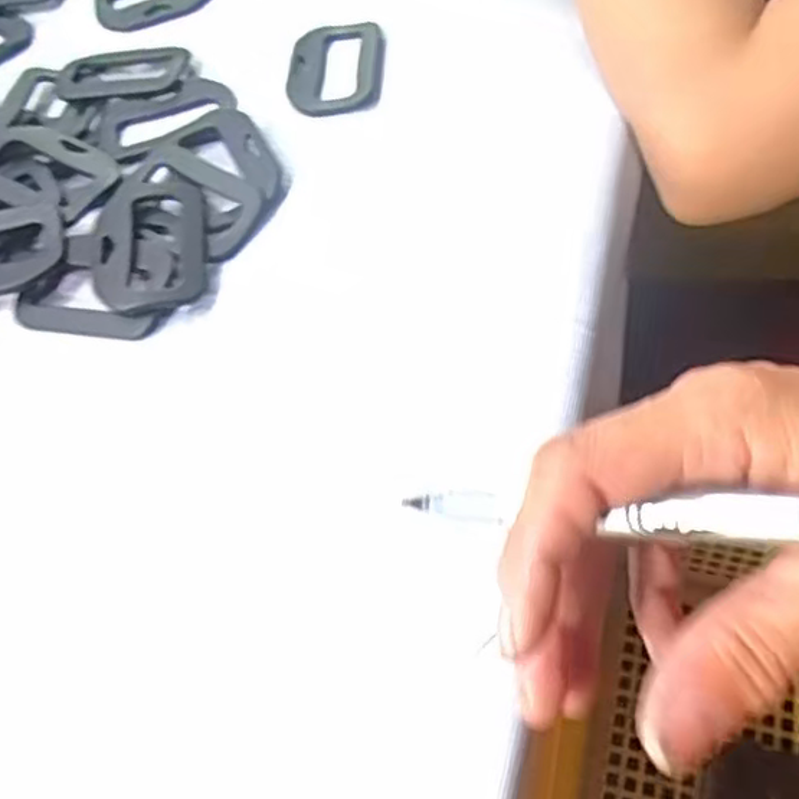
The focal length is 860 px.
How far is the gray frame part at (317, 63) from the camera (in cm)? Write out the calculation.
Edges: (287, 70), (383, 69)
Actual size ≈ 4.4 cm
Size in the image = √((383 - 287)² + (70 - 69)²) = 96 px
Depth = focal length · actual size / size in the image = 860 · 4.4 / 96 = 39.4 cm
